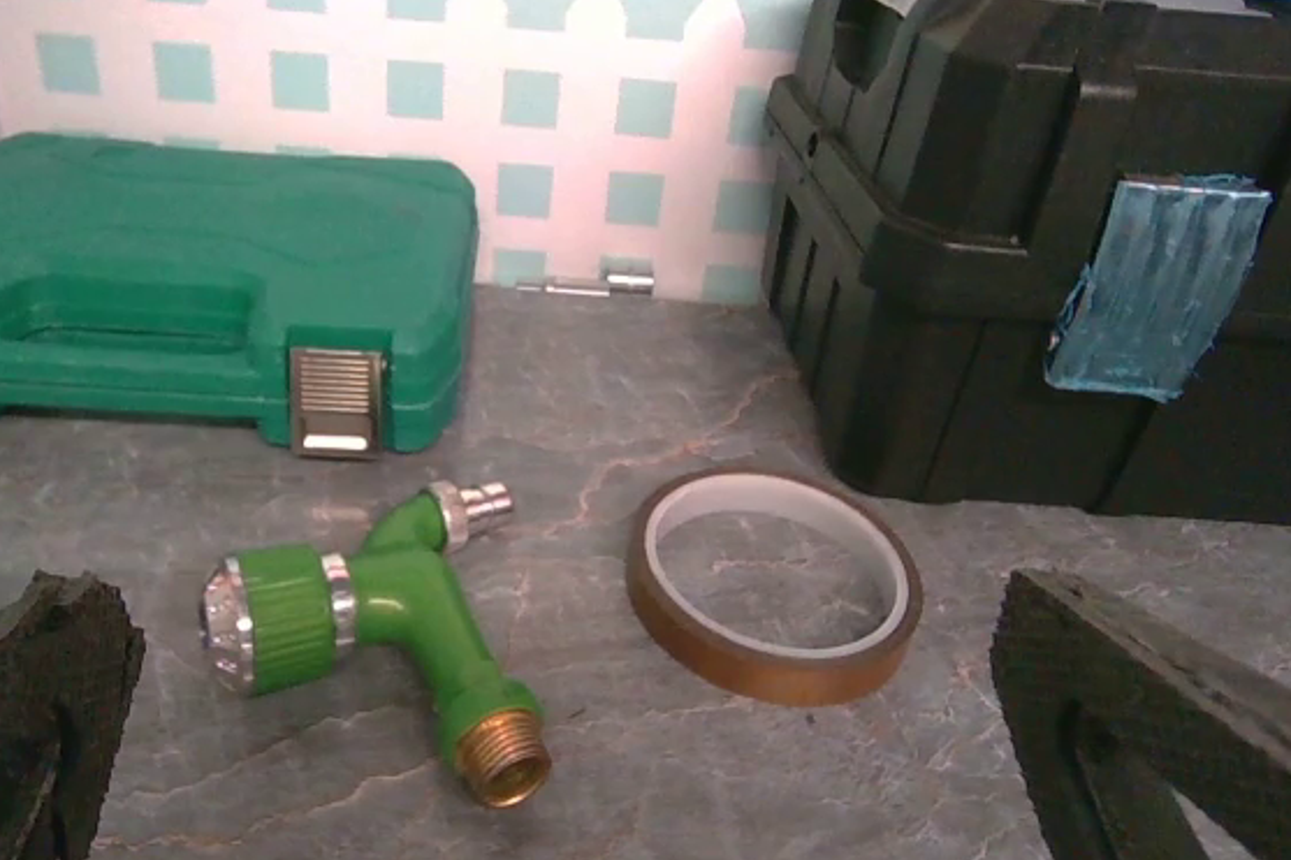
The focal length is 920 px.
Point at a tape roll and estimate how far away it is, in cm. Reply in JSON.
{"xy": [747, 666], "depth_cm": 26.1}
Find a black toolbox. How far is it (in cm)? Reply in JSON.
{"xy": [1030, 256], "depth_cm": 27.7}
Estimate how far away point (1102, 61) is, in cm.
25.9
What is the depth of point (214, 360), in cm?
32.1
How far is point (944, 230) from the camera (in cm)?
28.4
